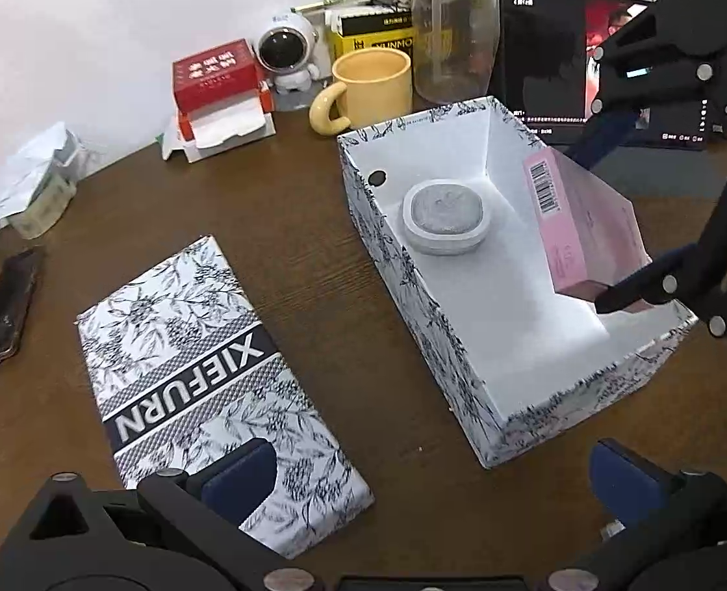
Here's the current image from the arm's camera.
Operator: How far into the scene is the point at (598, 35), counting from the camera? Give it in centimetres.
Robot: Somewhere near 44.8 cm.
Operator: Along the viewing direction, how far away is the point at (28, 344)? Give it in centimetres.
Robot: Maybe 44.6 cm.
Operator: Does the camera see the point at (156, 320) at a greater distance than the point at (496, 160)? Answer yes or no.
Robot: No.
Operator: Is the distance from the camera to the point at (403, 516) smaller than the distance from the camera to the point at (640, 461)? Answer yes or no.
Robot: No.
